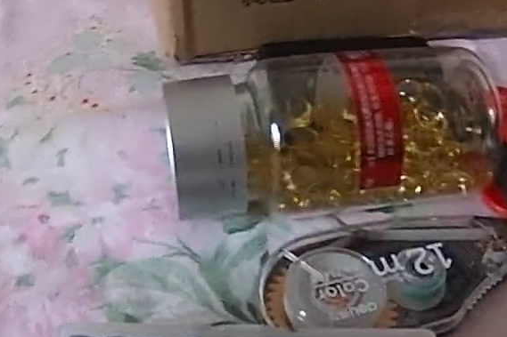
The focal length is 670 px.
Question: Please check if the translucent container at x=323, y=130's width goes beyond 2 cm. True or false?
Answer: true

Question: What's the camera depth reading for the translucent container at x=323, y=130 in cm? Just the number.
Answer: 16.8

